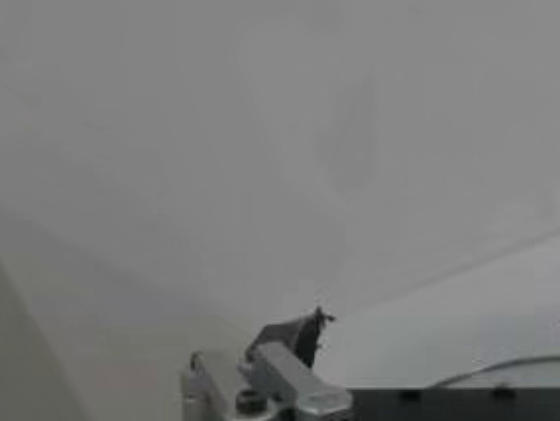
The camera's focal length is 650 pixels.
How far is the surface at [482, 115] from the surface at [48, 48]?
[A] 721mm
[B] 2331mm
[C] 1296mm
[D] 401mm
[D]
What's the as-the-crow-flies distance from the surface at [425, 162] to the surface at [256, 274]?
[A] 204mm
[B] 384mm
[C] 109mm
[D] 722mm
[A]
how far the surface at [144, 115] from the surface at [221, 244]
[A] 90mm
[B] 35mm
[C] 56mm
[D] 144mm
[D]
